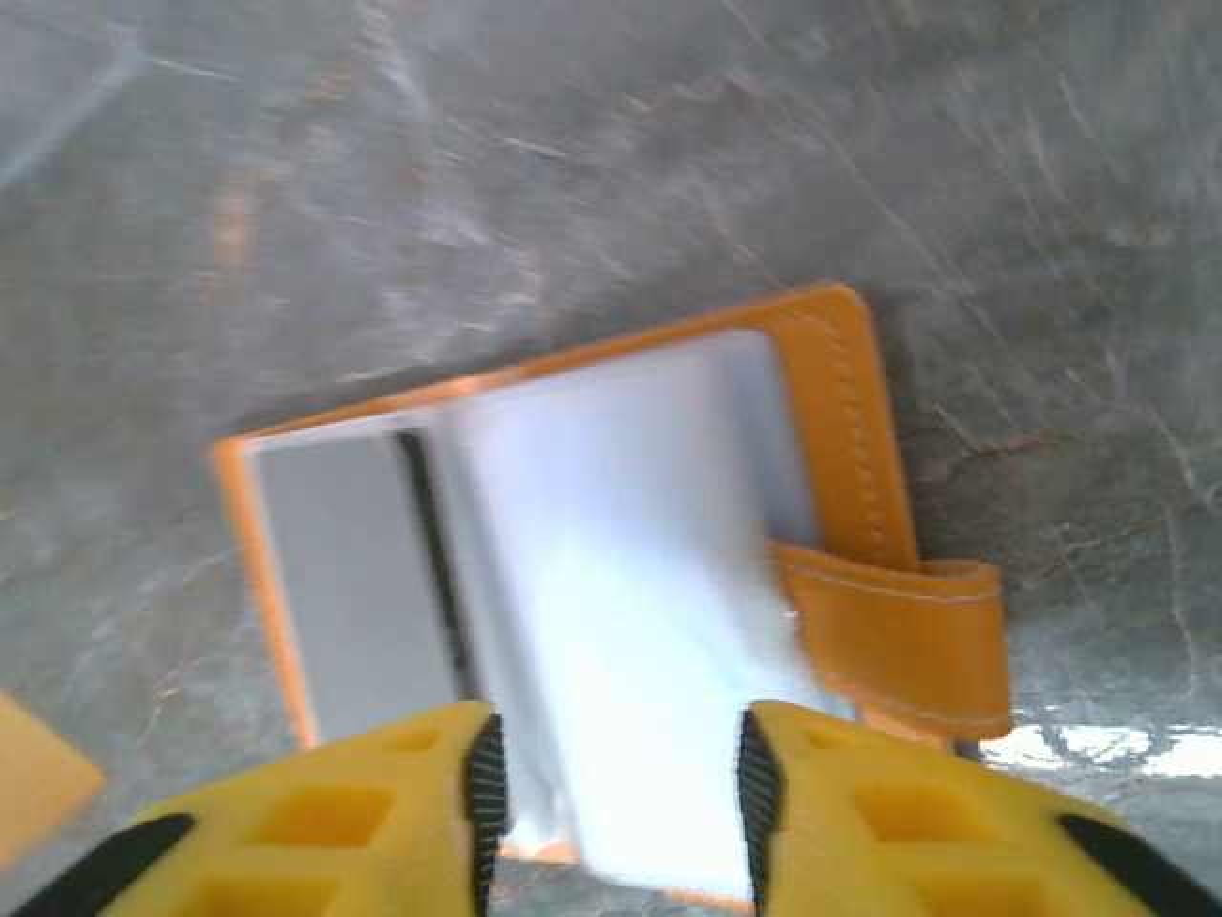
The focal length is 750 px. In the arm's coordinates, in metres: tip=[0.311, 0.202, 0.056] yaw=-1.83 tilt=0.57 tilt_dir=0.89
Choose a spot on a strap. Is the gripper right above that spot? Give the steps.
Strap: pixel (909, 644)
Spot straight below the gripper: (715, 637)
Gap right in the image ≈ 0.029 m
Gap up in the image ≈ 0.007 m
Image right, in the arm's axes = (cos(yaw), sin(yaw)) = (cos(-1.83), sin(-1.83)) = (-0.256, -0.967)
Image up, in the arm's axes = (-sin(yaw), cos(yaw)) = (0.967, -0.256)
Move = gap right × image right + gap up × image up = 0.029 × (-0.256, -0.967) + 0.007 × (0.967, -0.256) = (-0.001, -0.030) m
Target = tip + move = (0.311, 0.202) + (-0.001, -0.030) = (0.310, 0.172) m
Length of the move = √((-0.001)² + (-0.030)²) = 0.030 m
Lined up (within 0.02 m)? 0.030 ≥ 0.02, so no
